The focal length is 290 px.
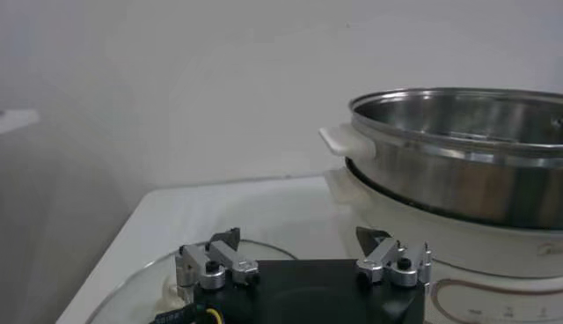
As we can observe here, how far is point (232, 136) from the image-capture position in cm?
64.9

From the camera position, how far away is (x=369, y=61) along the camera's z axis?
24.38 inches

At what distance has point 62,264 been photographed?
72.7cm

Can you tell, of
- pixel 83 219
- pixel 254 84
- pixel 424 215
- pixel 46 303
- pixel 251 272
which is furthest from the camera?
pixel 46 303

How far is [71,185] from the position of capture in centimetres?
65.6

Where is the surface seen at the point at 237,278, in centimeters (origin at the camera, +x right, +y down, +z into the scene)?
(-2.4, 5.9, 15.3)

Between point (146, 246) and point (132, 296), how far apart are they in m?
0.111

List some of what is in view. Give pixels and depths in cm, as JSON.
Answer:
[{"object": "steamer", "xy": [466, 167], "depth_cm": 23.8}]

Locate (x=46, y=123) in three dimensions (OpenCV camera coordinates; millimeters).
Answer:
(-493, -90, 602)

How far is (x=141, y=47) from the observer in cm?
56.7

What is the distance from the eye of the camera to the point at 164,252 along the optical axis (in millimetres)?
471

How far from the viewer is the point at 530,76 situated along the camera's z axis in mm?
670

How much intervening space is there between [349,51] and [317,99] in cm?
11.8

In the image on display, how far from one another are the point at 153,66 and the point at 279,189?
36.4 cm

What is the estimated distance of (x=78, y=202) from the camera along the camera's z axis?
2.205 ft

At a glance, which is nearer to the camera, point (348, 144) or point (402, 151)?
point (402, 151)

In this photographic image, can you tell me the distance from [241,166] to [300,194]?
0.507 feet

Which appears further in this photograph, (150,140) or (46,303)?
(46,303)
